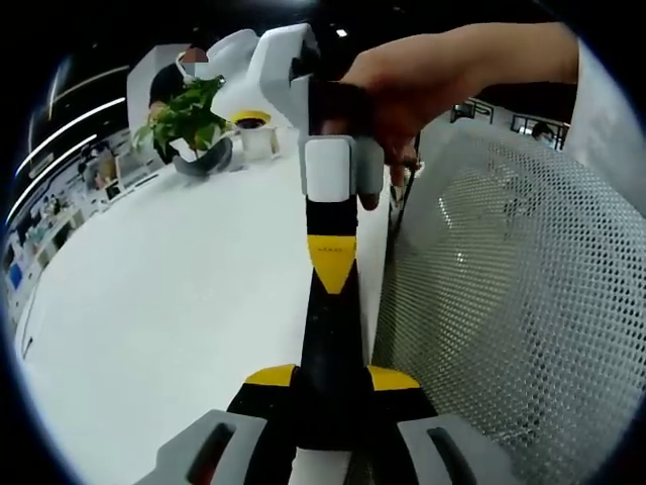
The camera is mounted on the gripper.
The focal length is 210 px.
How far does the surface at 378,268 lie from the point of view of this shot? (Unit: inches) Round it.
8
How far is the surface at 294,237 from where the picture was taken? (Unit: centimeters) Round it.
24
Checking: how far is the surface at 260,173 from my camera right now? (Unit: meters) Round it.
0.43
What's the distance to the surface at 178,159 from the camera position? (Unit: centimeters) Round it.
38
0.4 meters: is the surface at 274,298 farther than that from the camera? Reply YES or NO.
NO
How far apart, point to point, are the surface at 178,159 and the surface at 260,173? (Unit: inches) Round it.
9
